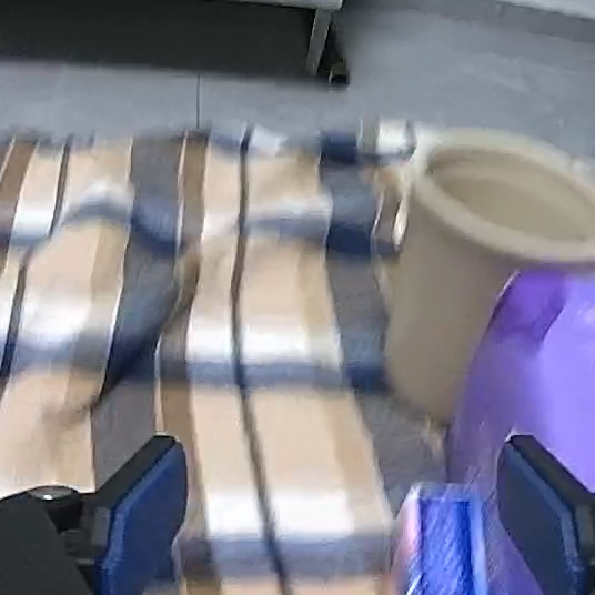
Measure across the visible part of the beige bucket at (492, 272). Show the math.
True size: about 11.2 cm
Edge pixels: (388, 330), (564, 153)
Size in the image = sqrt((564 - 388)^2 + (330 - 153)^2) = 250 px
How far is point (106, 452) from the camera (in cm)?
31.8
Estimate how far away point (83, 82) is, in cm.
130.0
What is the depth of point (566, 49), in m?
1.818
